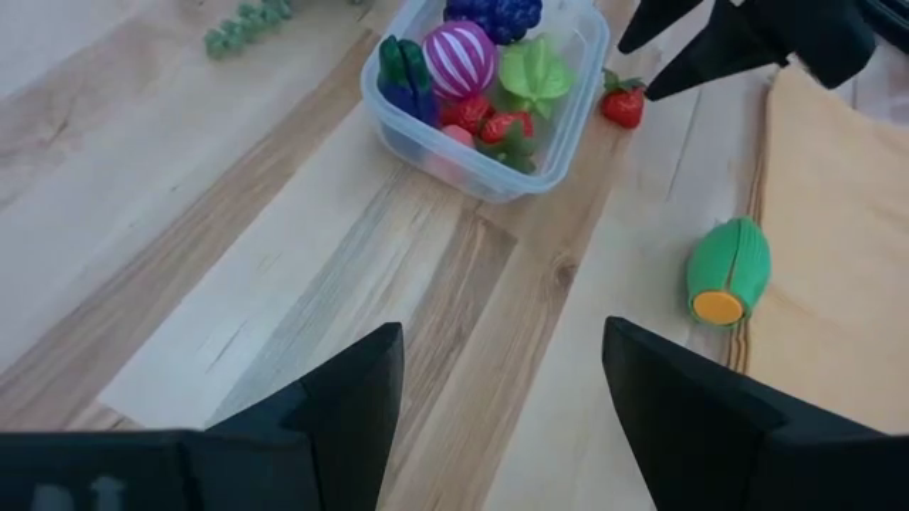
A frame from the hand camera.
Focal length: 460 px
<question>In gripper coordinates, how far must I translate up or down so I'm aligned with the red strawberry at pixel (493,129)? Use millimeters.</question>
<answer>up by 36 millimeters</answer>
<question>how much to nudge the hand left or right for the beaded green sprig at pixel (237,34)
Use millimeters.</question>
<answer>left by 145 millimeters</answer>
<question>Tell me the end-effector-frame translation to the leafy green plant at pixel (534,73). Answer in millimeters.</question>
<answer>right by 36 millimeters, up by 67 millimeters and forward by 214 millimeters</answer>
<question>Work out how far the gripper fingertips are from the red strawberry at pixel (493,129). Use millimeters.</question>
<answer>around 179 millimeters</answer>
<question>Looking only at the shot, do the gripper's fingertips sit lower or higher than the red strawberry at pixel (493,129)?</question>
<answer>lower</answer>
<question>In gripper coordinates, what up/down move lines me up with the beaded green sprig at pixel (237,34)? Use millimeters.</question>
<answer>up by 89 millimeters</answer>
